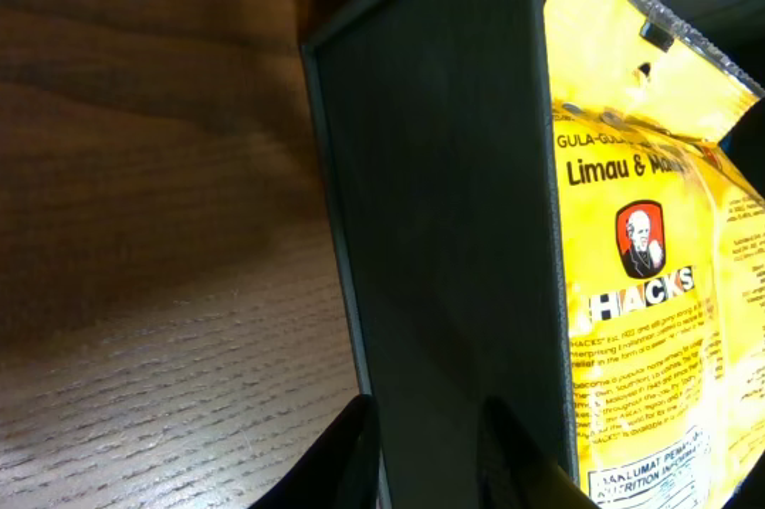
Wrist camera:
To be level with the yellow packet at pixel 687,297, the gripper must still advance 30 millimeters.
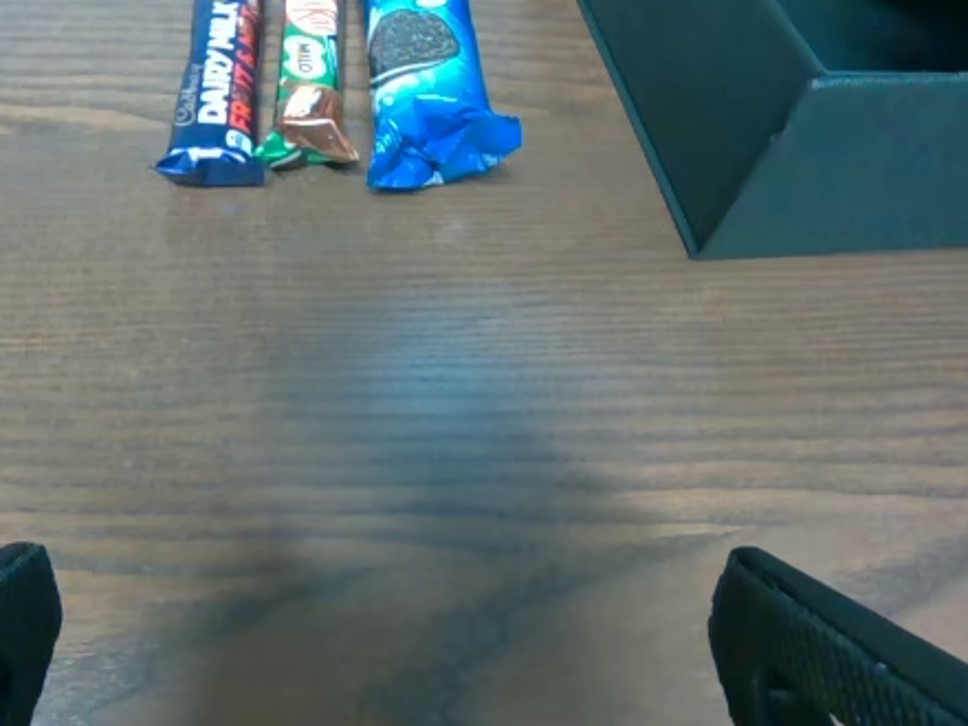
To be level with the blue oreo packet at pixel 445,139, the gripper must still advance 189 millimeters.
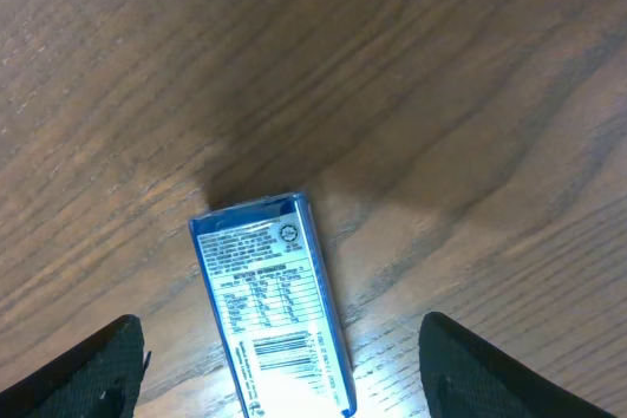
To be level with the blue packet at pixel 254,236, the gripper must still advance 33 millimeters.
